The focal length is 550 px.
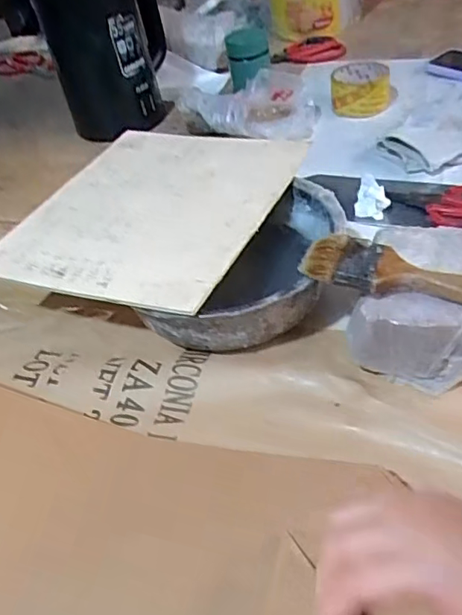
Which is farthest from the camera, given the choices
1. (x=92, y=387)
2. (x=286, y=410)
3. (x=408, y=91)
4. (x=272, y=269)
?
(x=408, y=91)

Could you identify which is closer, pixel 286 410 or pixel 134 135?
pixel 286 410

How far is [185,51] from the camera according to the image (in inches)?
42.84

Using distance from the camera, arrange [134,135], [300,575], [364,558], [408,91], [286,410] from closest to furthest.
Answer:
[364,558] → [300,575] → [286,410] → [134,135] → [408,91]

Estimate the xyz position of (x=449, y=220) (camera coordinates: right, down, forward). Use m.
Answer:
(0.243, -0.095, 0.609)

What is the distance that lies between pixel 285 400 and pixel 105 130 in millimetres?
677

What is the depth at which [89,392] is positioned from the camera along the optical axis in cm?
48.6

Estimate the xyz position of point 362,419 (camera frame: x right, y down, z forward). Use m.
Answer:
(0.103, 0.088, 0.416)

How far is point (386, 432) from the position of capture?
40.3cm

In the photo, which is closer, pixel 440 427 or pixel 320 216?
pixel 440 427

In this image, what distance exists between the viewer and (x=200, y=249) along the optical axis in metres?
0.489

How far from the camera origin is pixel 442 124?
72.9 centimetres

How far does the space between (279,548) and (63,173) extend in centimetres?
69.5

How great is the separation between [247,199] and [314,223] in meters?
0.069

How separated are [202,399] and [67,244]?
0.200 meters

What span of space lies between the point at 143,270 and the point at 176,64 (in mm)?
745

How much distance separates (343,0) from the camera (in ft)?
4.004

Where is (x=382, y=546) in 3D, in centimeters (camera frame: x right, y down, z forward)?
(7.0, 11.0, 23.7)

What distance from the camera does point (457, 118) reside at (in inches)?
28.90

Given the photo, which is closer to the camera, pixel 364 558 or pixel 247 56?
pixel 364 558

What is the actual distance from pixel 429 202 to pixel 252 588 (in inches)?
19.07

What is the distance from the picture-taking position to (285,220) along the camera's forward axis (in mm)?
567

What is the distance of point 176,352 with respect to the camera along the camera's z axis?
49.9cm
